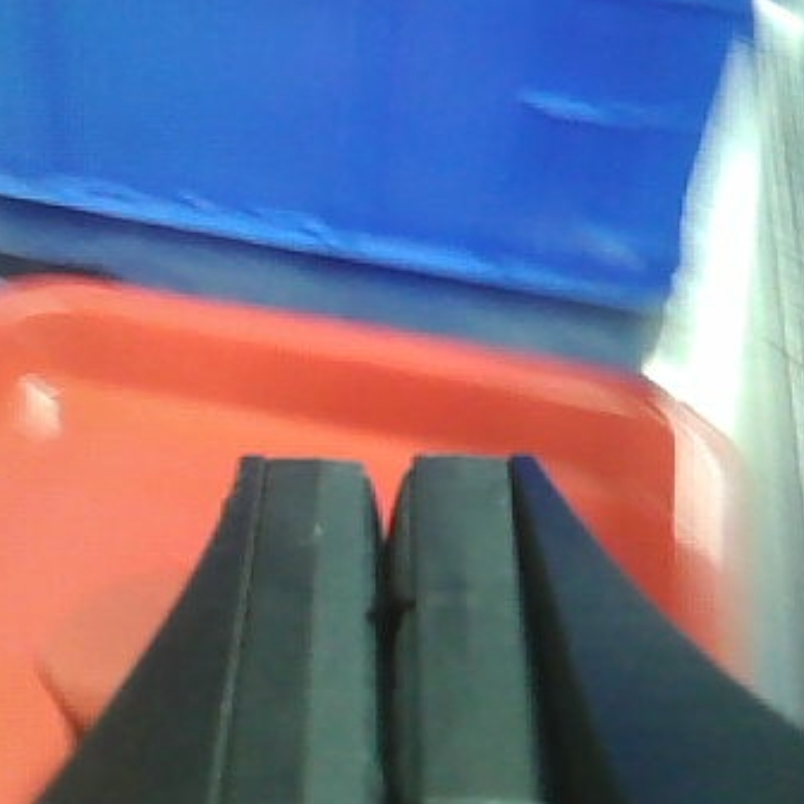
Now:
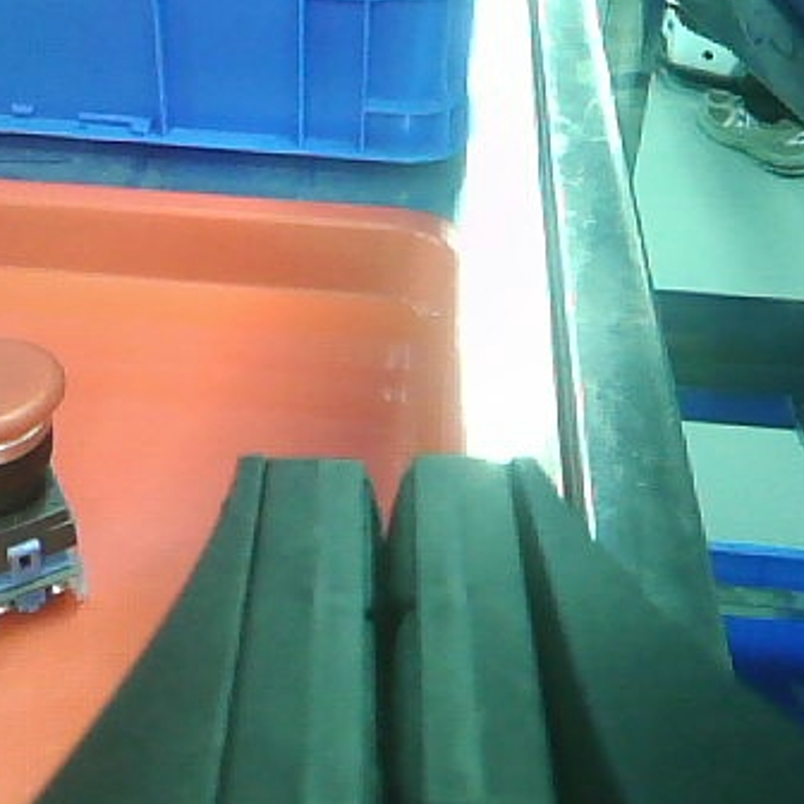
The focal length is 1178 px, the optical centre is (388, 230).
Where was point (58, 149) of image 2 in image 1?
[237, 252]
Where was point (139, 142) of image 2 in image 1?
[325, 255]
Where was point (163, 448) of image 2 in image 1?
hidden
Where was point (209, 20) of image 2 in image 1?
[420, 128]
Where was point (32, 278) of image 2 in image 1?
[199, 413]
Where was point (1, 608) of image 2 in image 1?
out of view
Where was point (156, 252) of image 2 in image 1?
[342, 399]
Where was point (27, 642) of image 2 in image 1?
out of view
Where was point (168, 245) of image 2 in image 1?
[357, 393]
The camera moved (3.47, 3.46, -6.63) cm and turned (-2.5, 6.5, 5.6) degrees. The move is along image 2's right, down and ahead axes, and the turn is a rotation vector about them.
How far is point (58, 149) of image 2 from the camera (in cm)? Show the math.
Same point in image 1: (237, 252)
Lens distortion: small
With the camera's turn undone = (237, 252) rotated by (2.5, -6.5, -5.6) degrees = (99, 222)
Parallax in y = 222 - 149 = 73 px
Pixels from centre = 222 - 230 = -8 px
Depth = (focal length * move down - pixels from centre * move ahead) / parallax = (1178 * 3.46 - (-8) * (-6.63)) / 73 = (4075.88 - 53.04) / 73 = 4022.84 / 73 = 55.1 cm
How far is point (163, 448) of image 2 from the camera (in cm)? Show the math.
Same point in image 1: hidden, so can't triangulate
Estimated depth ≈ 38.8 cm
